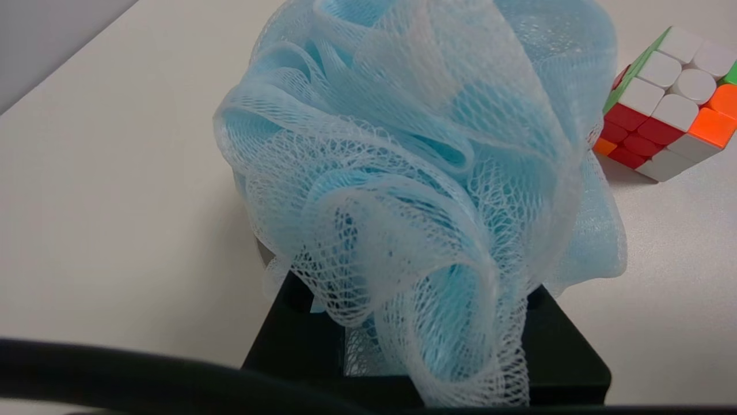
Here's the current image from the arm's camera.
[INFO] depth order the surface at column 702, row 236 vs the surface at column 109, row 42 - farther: the surface at column 109, row 42
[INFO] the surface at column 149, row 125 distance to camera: 318 millimeters
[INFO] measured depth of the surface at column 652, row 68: 199 millimeters
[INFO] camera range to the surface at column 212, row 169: 298 millimeters
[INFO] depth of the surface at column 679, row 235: 231 millimeters
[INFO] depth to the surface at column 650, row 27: 266 millimeters
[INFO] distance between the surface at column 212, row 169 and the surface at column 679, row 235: 331 millimeters
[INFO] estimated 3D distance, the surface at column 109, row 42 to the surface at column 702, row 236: 498 millimeters
